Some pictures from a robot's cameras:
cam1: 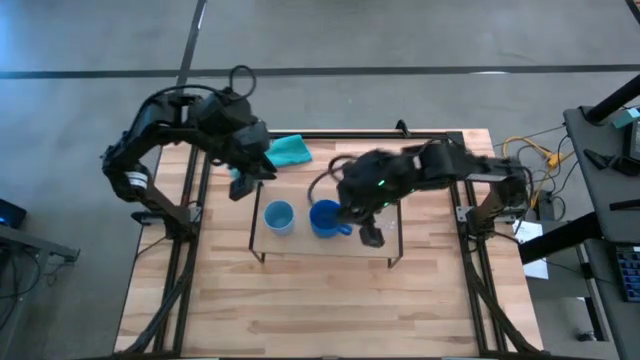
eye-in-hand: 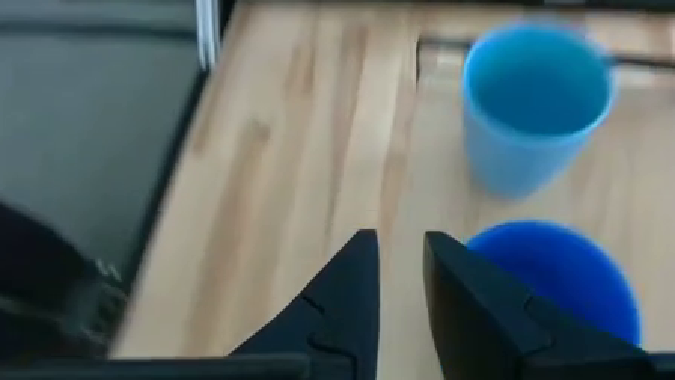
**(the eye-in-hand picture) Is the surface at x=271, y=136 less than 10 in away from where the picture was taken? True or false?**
false

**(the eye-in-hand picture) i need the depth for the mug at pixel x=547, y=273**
The camera sees the mug at pixel x=547, y=273 at a depth of 9.9 in.

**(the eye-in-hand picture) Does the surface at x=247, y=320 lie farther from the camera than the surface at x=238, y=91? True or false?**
false

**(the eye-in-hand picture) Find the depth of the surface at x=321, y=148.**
The distance between the camera and the surface at x=321, y=148 comes out to 21.3 in.

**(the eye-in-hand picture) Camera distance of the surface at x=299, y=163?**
The distance from the camera to the surface at x=299, y=163 is 21.2 in.

